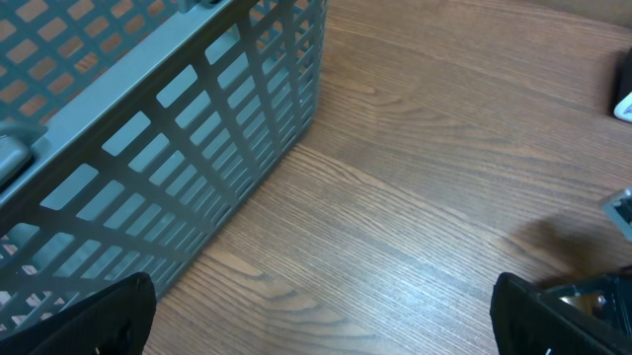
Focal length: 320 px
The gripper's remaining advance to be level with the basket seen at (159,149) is four inches.
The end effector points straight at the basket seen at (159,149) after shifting four inches to the left and zero inches up.
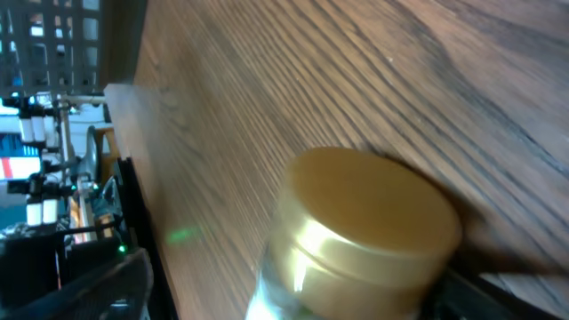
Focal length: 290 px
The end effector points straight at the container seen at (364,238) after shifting one inch to the right and one inch up.
